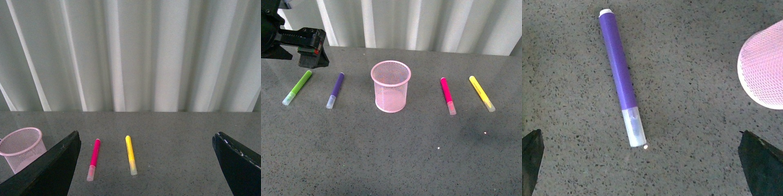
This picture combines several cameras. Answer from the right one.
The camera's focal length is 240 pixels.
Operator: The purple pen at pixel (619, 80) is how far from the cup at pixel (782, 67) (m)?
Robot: 0.129
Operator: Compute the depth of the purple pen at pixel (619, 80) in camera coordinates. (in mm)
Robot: 224
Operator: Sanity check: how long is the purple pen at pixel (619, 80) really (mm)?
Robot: 132
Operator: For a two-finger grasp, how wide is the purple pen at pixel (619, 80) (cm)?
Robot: 1.5
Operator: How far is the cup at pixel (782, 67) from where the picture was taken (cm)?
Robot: 18.0
